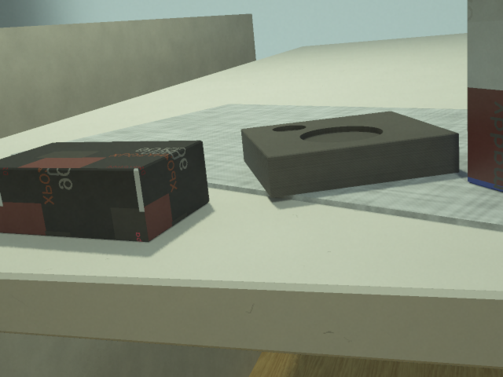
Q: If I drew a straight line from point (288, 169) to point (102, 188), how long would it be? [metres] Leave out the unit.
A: 0.090
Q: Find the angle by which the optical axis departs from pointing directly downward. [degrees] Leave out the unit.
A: 75
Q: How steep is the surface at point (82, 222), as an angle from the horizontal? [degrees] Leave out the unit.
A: 90
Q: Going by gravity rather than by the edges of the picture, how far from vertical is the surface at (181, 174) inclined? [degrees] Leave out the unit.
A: 0
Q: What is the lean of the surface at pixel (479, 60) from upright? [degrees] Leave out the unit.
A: 0
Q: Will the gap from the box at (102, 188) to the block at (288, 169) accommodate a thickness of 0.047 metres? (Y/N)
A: N
